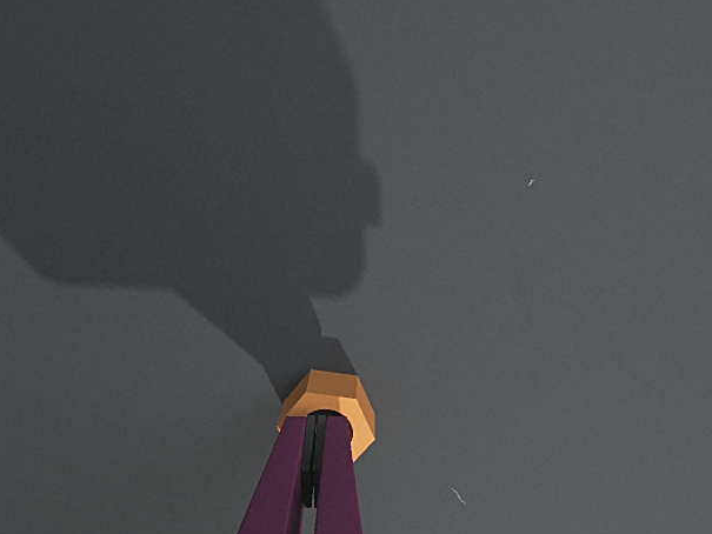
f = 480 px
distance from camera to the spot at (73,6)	125 millimeters
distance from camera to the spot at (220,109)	131 millimeters
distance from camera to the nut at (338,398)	141 millimeters
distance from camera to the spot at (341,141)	133 millimeters
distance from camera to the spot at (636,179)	133 millimeters
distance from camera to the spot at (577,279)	142 millimeters
